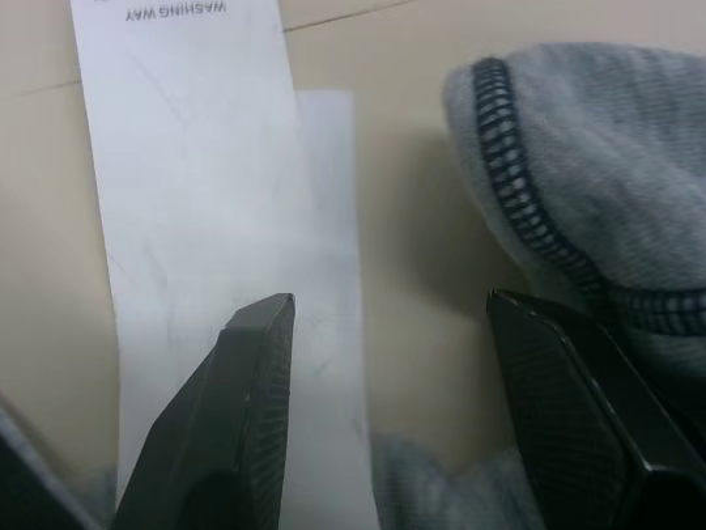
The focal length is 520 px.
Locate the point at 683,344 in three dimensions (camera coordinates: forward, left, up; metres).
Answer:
(0.067, -0.043, -0.010)

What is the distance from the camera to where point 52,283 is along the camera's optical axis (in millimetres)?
101

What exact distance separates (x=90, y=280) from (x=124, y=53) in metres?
0.053

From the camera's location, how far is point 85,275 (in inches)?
4.00

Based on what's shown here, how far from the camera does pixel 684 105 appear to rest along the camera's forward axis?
79 millimetres

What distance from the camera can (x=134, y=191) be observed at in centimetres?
10.6

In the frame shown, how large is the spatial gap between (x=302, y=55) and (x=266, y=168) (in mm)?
29

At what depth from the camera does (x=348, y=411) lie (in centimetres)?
9.6

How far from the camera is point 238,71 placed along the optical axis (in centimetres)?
11.5

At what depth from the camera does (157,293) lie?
10.1cm

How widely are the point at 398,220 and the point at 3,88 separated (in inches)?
3.74

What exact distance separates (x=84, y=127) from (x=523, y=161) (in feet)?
0.301

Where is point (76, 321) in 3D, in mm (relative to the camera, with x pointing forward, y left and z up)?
(99, 54, -11)

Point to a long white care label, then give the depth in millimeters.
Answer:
(196,179), 108 millimeters

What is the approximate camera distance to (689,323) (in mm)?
66

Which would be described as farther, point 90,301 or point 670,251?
point 90,301

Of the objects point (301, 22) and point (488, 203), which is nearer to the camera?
point (488, 203)
